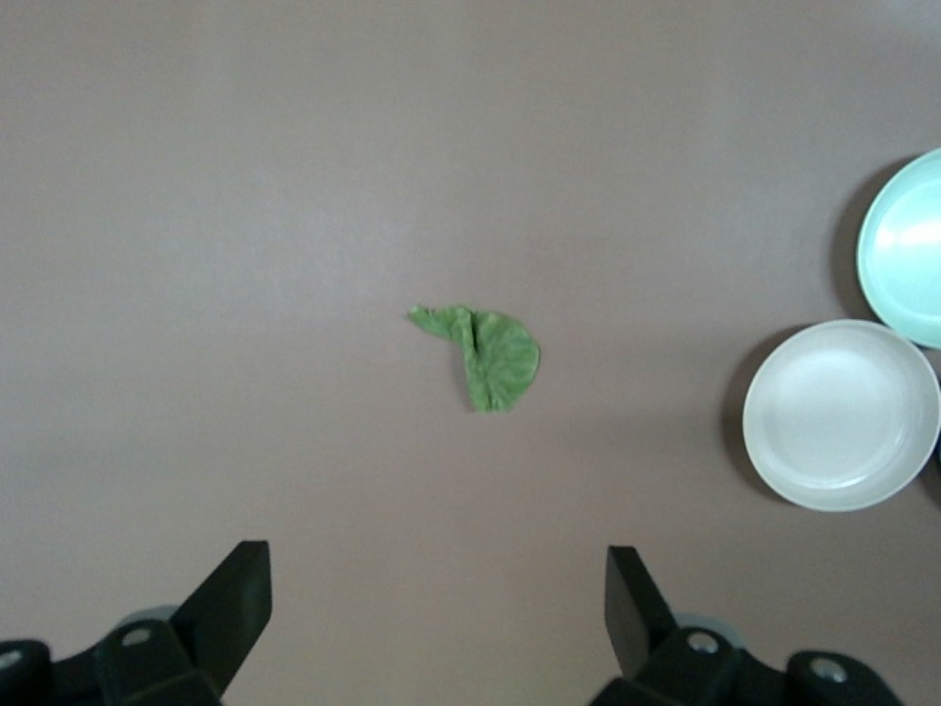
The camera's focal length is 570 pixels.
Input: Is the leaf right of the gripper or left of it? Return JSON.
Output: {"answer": "right"}
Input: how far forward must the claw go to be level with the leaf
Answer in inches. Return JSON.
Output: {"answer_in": 17.5}
